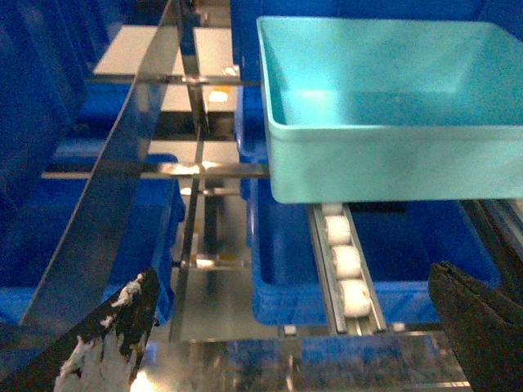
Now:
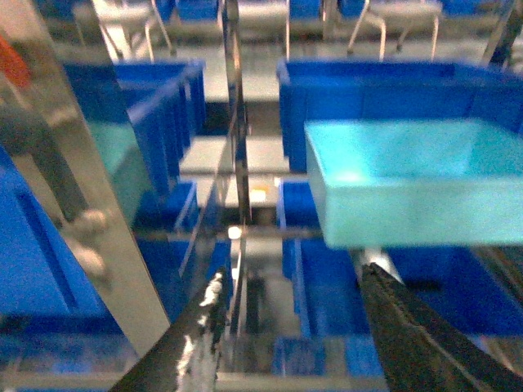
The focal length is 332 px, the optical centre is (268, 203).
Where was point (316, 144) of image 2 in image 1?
[271, 49]
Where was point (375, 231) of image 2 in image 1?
[337, 186]
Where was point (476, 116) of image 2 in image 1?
[488, 13]
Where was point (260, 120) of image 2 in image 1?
[210, 2]
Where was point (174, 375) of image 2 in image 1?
on the gripper
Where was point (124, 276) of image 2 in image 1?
out of view
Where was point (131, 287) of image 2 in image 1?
out of view
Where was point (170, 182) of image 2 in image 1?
[70, 99]
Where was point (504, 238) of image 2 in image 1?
[495, 192]
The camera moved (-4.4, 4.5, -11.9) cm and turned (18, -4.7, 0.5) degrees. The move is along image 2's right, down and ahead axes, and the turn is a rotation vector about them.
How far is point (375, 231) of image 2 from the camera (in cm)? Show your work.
Same point in image 1: (337, 186)
Lens distortion: small
With the camera's turn undone = (337, 186) rotated by (-18, 4.7, -0.5) degrees = (369, 292)
Parallax in y = 292 - 231 = 61 px
Pixels from centre = 292 - 203 = 89 px
Depth = (focal length * move down - pixels from centre * move ahead) / parallax = (332 * 4.5 - 89 * (-11.9)) / 61 = (1494 - (-1059.1)) / 61 = 2553.1 / 61 = 41.9 cm
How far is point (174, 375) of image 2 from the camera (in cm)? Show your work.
Same point in image 1: it moves with the camera, so can't triangulate
Depth by eye ~ 6.2 cm
